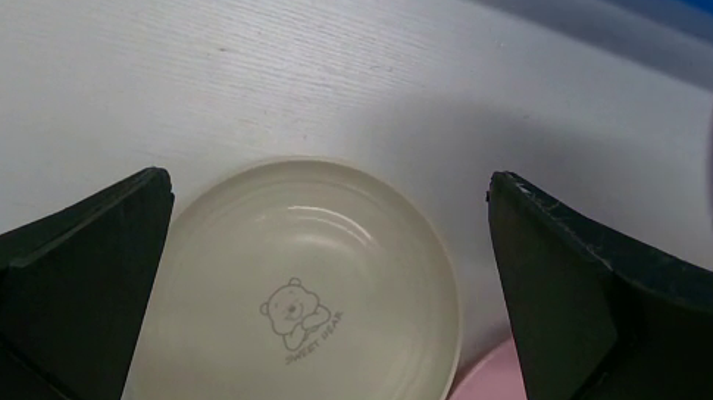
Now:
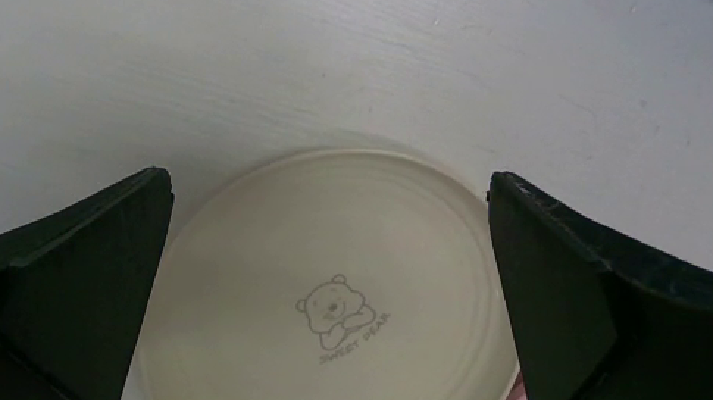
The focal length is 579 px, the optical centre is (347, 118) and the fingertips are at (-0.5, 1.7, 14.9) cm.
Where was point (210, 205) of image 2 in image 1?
[181, 215]
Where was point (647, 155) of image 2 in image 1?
[538, 158]
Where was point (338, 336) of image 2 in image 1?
[299, 336]
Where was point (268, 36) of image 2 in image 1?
[218, 84]
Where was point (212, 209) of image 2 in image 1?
[182, 219]
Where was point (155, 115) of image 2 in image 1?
[131, 148]
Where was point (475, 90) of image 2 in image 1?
[387, 115]
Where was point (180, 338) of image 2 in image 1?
[159, 344]
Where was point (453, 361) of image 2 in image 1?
[405, 357]
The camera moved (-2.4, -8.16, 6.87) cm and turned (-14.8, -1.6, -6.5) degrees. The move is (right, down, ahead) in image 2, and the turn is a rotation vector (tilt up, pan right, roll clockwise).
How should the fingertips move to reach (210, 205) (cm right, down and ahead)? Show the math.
In image 1: (181, 215)
Lens distortion: small
Corrected for the turn = (181, 215) rotated by (14.8, 1.6, 6.5) degrees = (198, 46)
Parallax in y = 46 - 205 = -159 px
Pixels from centre = 46 - 118 = -72 px
Depth = (focal length · move down - pixels from centre · move ahead) / parallax = (579 · (-8.16) - (-72) · 6.87) / (-159) = (-4724.64 - (-494.64)) / (-159) = -4230 / (-159) = 26.6 cm
Right of the camera = (x - centre x) · depth / focal length = (210 - 347) · 26.6 / 579 = -6.3 cm
Down from the camera = (y - centre y) · depth / focal length = (205 - 118) · 26.6 / 579 = 4.0 cm
From the fingertips = (right, down, depth) - fingertips = (-6.3, 4.0, 26.6) - (-0.5, 1.7, 14.9) = (-5.8, 2.3, 11.7) cm
Would the fingertips close on that exact spot? no
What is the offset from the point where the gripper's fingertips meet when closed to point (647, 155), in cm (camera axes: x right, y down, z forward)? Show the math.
In image 1: (538, 158)
Lens distortion: small
Corrected for the turn = (538, 158) rotated by (14.8, 1.6, 6.5) degrees = (561, 30)
Parallax in y = 30 - 155 = -125 px
Pixels from centre = 30 - 118 = -88 px
Depth = (focal length · move down - pixels from centre · move ahead) / parallax = (579 · (-8.16) - (-88) · 6.87) / (-125) = (-4724.64 - (-604.56)) / (-125) = -4120.08 / (-125) = 33.0 cm
Right of the camera ≈ 17.3 cm
Down from the camera ≈ 2.1 cm
From the fingertips = (right, down, depth) - fingertips = (17.3, 2.1, 33.0) - (-0.5, 1.7, 14.9) = (17.8, 0.4, 18.1) cm
Would the fingertips close on that exact spot? no
